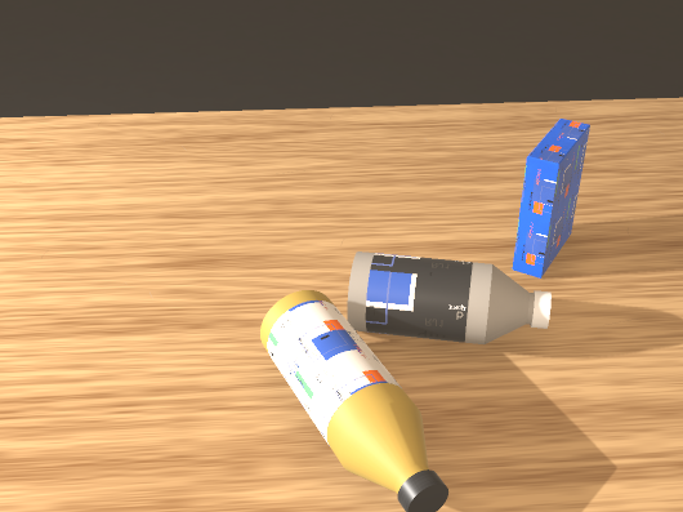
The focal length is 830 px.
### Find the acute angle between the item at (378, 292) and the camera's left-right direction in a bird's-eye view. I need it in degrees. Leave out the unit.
11

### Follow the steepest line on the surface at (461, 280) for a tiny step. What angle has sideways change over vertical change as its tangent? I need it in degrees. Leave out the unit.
68

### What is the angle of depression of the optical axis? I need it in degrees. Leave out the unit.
34

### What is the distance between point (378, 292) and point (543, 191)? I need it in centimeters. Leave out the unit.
17.6

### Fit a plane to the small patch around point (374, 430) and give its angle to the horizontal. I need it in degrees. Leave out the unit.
36

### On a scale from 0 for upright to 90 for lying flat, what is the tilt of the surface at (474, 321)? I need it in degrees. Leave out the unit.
10

